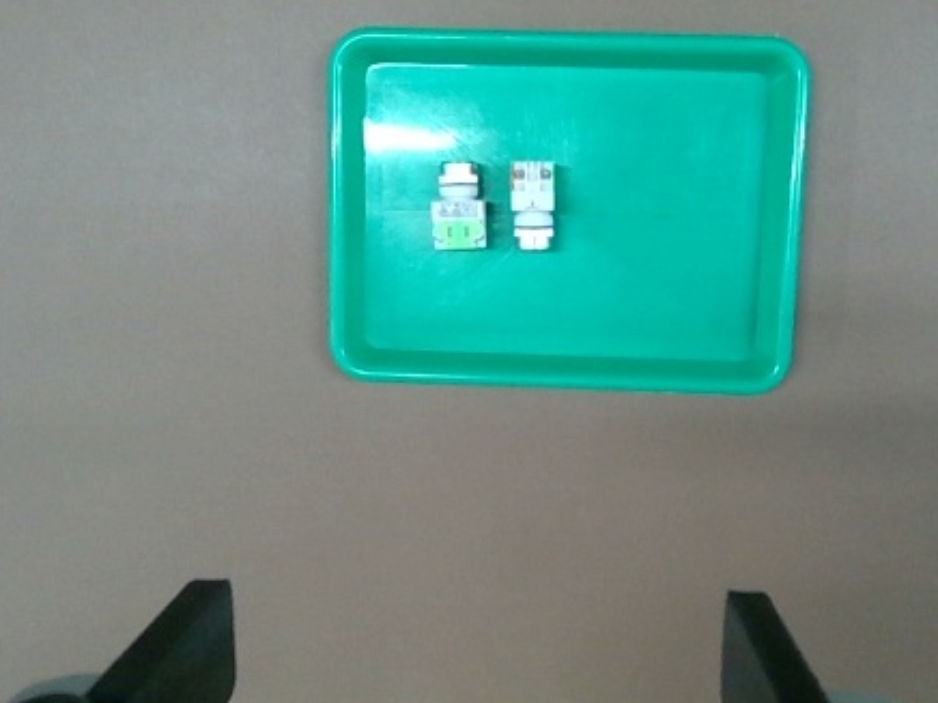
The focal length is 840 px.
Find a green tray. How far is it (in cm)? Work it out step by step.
Pixel: (665, 282)
Edge pixels: (331, 205), (800, 216)
Span in pixels = sqrt((800 - 331)**2 + (216 - 205)**2) = 469 px
Physical span ~ 33.8 cm
Distance = focal length * physical span / span in pixels = 840 * 33.8 / 469 = 60.5 cm
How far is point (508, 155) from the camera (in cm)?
61.6
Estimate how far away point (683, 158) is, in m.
0.612
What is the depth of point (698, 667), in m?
0.667
